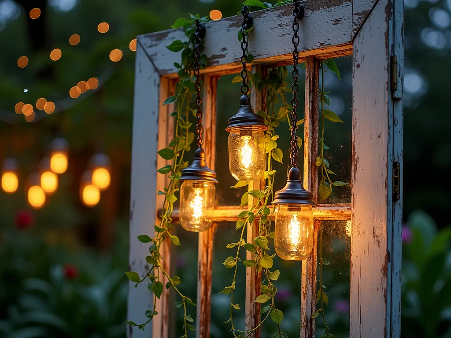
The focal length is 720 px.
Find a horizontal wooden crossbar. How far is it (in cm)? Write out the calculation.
Location: (317, 212)
Edges: (160, 211), (349, 211)
Size in pixels = 349 - 160 = 189 px
Real size: about 41.7 cm
Distance from the camera = focal length * real size / size in pixels = 720 * 41.7 / 189 = 158.9 cm
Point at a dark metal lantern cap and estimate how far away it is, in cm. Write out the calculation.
Location: (293, 191)
Edges: (293, 203), (295, 167)
Size in pixels = sqrt((295 - 293)^2 + (203 - 167)^2) = 36 px
Real size: about 7.7 cm
Distance from the camera = focal length * real size / size in pixels = 720 * 7.7 / 36 = 154.0 cm
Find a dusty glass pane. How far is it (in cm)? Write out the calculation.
Location: (338, 129)
Edges: (338, 202), (339, 58)
Size in pixels = sqrt((339 - 338)^2 + (202 - 58)^2) = 144 px
Real size: about 32.1 cm
Distance from the camera = focal length * real size / size in pixels = 720 * 32.1 / 144 = 160.5 cm
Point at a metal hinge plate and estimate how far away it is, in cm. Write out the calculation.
Location: (397, 181)
Edges: (396, 201), (397, 162)
Size in pixels = sqrt((397 - 396)^2 + (201 - 162)^2) = 39 px
Real size: about 8.2 cm
Distance from the camera = focal length * real size / size in pixels = 720 * 8.2 / 39 = 151.4 cm
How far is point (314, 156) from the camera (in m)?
1.626
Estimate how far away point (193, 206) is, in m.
1.685
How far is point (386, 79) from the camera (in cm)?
152.1
